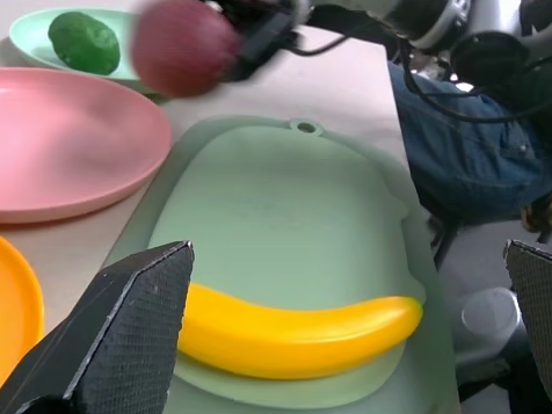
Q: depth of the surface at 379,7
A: ~36.2 cm
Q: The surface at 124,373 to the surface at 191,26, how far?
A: ~24.7 cm
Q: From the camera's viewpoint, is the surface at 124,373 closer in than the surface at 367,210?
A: Yes
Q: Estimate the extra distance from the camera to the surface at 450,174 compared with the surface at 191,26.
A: ~59.2 cm
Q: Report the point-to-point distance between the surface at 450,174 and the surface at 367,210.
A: ~58.1 cm
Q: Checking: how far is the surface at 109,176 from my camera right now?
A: ~32.5 cm
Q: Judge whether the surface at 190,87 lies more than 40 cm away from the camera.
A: No
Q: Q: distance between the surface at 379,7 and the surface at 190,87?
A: ~17.4 cm
